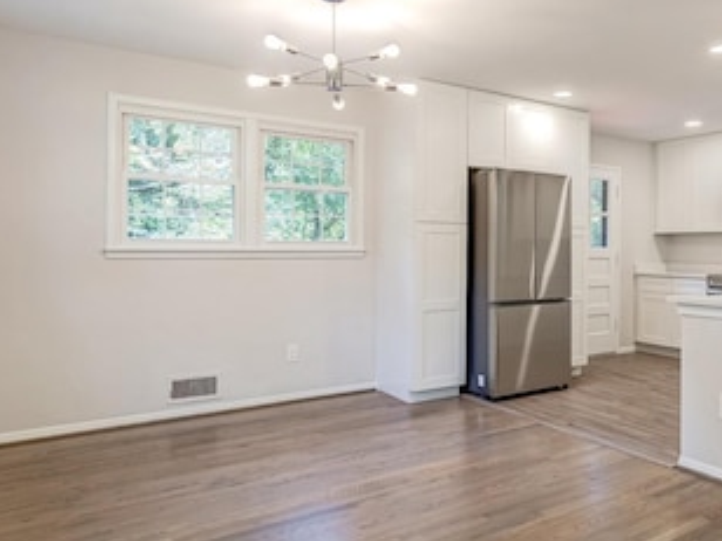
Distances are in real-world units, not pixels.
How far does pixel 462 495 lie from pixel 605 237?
4.50 m

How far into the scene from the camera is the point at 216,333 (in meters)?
4.91

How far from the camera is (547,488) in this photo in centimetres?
309

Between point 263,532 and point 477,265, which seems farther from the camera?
point 477,265

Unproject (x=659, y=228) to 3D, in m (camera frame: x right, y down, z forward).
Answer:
(3.52, -0.49, 6.90)

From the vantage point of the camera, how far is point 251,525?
2.96 meters

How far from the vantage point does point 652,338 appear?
672 cm

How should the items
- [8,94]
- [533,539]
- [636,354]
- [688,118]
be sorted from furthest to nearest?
[636,354], [688,118], [8,94], [533,539]

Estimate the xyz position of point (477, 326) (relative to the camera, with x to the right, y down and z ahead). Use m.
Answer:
(0.97, 0.46, 5.06)

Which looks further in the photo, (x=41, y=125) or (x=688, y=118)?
(x=688, y=118)

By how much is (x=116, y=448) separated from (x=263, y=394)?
111 cm

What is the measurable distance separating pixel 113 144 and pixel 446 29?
91.8 inches

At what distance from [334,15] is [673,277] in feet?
15.8

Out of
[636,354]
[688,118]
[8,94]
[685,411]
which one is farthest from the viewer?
[636,354]

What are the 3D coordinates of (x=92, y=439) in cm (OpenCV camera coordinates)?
(-160, 105, 445)

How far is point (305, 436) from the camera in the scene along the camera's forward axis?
4.24 m

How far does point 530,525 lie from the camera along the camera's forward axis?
2.70 metres

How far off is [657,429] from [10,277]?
417cm

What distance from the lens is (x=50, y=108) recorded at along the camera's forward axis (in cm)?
446

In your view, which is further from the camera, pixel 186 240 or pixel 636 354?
pixel 636 354

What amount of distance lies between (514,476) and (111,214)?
3.10 meters

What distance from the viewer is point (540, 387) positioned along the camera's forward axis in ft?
16.6

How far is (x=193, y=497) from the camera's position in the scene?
11.0ft
